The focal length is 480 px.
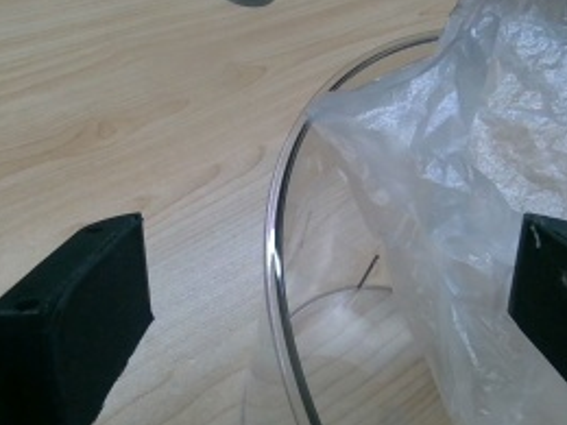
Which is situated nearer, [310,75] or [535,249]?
[535,249]

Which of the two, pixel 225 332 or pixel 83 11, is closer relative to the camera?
pixel 225 332

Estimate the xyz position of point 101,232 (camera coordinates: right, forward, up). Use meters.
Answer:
(-0.035, 0.090, -0.004)

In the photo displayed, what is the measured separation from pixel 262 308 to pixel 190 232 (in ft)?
0.194

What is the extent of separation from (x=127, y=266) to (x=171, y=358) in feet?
0.495

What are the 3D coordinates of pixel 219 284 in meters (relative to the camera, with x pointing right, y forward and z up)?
(-0.034, 0.251, -0.038)

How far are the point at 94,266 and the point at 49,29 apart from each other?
321 millimetres

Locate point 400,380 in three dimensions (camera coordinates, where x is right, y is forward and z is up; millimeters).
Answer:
(59, 239, -85)

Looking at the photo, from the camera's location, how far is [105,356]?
8.2cm

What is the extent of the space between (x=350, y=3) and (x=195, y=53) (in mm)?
158

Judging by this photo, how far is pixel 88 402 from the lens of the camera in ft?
0.251

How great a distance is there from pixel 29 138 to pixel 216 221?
124 millimetres

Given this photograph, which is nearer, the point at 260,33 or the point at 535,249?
the point at 535,249

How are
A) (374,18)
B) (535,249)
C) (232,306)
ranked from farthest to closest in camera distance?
1. (374,18)
2. (232,306)
3. (535,249)

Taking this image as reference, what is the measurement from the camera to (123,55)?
33.4 cm

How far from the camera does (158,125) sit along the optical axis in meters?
0.303

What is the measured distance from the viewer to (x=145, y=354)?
22.5 centimetres

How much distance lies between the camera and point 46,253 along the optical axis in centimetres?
24.4

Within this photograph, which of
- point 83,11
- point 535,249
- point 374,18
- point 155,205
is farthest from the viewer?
point 374,18

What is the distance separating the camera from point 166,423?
0.210 metres

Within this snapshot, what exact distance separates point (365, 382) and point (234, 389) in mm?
65

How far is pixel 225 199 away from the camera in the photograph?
28.1 cm

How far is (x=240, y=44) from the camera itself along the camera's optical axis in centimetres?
36.2
